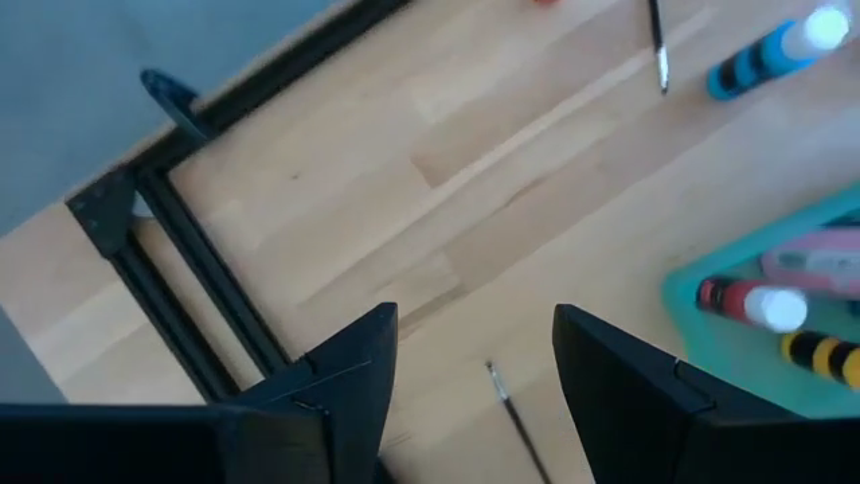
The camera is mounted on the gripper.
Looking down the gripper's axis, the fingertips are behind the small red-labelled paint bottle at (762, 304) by 6 in.
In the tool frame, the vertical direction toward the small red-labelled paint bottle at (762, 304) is down.
